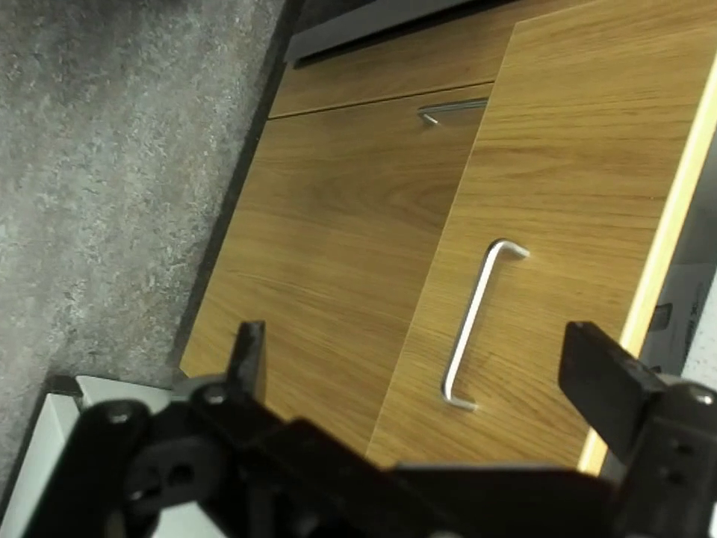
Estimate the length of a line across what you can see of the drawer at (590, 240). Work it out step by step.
Actual span: about 14.7 cm
Edges: (456, 194), (667, 267)
Span in the image = sqrt((667 - 456)^2 + (267 - 194)^2) = 223 px
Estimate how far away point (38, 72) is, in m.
0.84
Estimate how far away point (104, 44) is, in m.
0.87
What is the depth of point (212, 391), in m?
0.12
